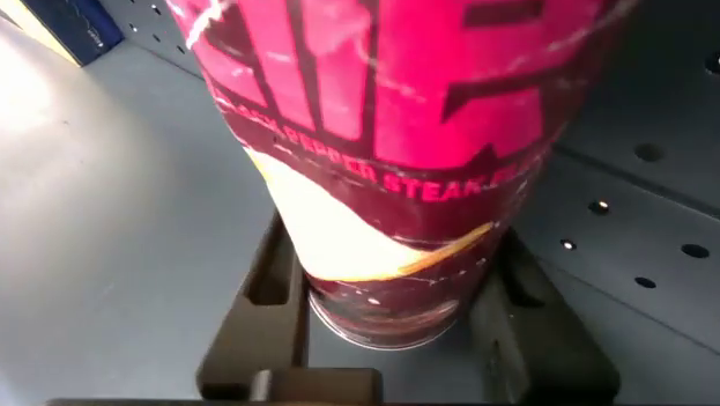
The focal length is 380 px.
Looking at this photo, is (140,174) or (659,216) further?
(140,174)

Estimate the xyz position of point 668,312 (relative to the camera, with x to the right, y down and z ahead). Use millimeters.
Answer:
(99, 35, 120)

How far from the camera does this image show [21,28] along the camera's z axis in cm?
26.4

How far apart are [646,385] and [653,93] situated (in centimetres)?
9.5

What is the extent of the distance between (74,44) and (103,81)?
0.089 feet

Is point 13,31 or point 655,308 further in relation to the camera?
point 13,31

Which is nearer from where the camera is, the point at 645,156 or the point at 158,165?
the point at 645,156

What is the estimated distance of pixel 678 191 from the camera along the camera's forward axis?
0.089 m

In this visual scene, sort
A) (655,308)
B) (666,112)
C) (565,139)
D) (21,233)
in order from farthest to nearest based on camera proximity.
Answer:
1. (21,233)
2. (655,308)
3. (565,139)
4. (666,112)

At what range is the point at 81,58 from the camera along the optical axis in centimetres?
23.9

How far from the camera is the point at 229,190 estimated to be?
179 millimetres

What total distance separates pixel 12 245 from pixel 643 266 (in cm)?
26.2

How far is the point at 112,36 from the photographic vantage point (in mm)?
244

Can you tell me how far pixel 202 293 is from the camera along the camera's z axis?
6.08 inches

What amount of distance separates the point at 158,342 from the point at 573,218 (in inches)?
6.16

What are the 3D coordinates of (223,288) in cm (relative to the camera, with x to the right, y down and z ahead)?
(-5.6, 3.5, 15.4)

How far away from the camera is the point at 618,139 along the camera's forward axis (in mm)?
89

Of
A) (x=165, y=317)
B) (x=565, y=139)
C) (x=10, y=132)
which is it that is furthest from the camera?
(x=10, y=132)

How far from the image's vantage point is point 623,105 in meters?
0.083

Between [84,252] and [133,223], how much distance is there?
0.024m

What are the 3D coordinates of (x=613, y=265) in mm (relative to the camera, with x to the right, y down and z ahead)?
(82, 20, 121)

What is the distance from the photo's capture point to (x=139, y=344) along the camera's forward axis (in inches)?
5.79

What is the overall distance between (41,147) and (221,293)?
15.6cm
